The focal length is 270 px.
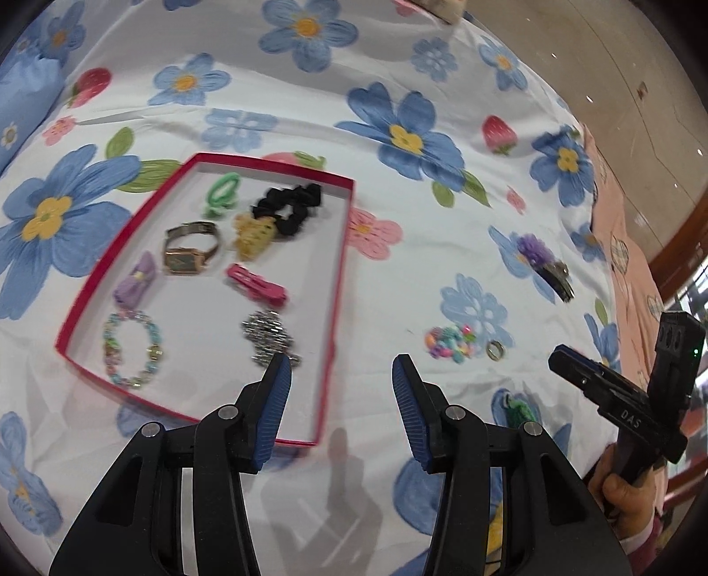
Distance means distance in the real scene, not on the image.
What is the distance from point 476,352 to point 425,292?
0.08 metres

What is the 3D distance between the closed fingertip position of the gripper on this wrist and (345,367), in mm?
75

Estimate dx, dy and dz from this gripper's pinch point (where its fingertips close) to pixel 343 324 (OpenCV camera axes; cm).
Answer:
(0.2, -0.7, 9.6)

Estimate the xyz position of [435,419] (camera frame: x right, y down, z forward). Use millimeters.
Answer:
(30, 40, 75)

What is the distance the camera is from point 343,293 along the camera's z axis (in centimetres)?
24.4

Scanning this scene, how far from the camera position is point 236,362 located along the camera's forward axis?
0.18 metres

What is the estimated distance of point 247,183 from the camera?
303 millimetres

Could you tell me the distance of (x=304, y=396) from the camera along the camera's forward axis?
18.3 cm

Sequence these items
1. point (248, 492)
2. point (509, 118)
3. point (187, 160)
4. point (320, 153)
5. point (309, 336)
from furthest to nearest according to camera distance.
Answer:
point (509, 118), point (320, 153), point (187, 160), point (309, 336), point (248, 492)

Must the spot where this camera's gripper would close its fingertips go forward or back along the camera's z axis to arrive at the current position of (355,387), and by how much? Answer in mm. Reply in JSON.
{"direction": "forward", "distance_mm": 64}

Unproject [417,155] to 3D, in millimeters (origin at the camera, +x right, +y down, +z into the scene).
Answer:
(136, -242, 431)

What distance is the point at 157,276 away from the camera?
0.20 metres

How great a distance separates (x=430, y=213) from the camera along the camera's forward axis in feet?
1.18

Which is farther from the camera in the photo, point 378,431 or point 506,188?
point 506,188

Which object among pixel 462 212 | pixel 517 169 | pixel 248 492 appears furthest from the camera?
pixel 517 169

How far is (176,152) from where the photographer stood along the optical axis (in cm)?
29.2

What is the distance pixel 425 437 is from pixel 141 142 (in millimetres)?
457

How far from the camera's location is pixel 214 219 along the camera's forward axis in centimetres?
25.8

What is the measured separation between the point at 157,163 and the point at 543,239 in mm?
768

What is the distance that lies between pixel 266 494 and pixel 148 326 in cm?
15.1

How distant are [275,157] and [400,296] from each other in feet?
0.82

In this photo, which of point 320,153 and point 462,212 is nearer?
point 320,153

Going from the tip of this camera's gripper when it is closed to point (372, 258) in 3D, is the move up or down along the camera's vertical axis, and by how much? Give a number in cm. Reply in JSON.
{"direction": "up", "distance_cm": 6.9}

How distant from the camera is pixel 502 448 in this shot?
0.204ft

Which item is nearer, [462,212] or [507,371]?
[507,371]

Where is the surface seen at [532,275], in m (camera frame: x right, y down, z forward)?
(0.307, -0.026, 0.360)

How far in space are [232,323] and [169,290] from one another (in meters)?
0.07
